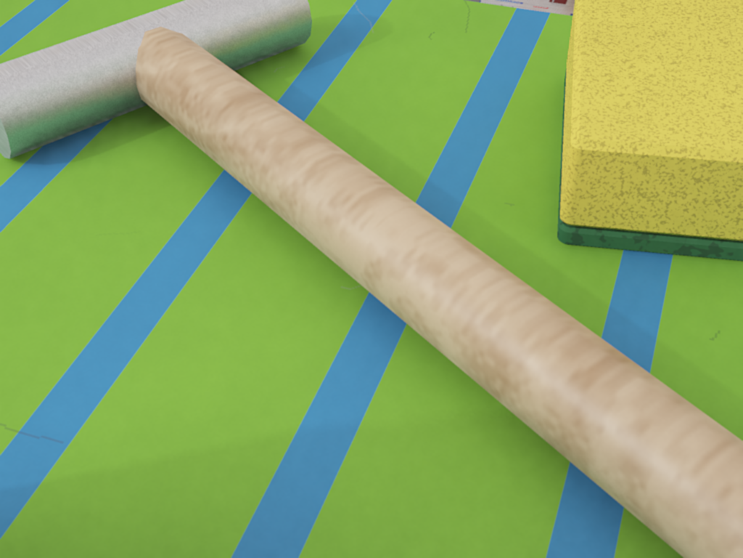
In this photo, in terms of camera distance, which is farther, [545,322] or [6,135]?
[6,135]

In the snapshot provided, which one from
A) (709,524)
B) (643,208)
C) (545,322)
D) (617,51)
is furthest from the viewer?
(617,51)

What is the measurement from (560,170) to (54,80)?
0.152 m

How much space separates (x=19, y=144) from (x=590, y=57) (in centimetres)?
16.8

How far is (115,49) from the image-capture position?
0.991ft

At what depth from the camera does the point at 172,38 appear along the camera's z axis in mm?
305

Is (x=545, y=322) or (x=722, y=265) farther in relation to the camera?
(x=722, y=265)

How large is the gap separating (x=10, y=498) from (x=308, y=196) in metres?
0.100

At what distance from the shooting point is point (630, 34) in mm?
285

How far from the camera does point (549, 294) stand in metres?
0.253

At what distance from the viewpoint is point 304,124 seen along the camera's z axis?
271mm

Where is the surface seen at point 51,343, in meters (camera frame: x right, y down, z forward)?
(-0.079, 0.016, 0.243)

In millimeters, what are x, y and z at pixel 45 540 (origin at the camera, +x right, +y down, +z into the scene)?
(-67, 53, 201)

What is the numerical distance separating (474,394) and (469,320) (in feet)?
0.071

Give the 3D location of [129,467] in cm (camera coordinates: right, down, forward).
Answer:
(-5.3, 4.1, 21.4)

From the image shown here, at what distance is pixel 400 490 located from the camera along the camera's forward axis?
209mm

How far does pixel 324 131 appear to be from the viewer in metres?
0.310

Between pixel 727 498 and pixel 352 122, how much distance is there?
178mm

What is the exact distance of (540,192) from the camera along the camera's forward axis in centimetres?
28.5

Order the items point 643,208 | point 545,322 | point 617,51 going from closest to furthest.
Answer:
point 545,322
point 643,208
point 617,51

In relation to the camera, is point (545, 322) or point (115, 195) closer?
point (545, 322)

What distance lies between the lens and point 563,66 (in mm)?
338

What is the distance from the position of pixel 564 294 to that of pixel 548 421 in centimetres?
5.8
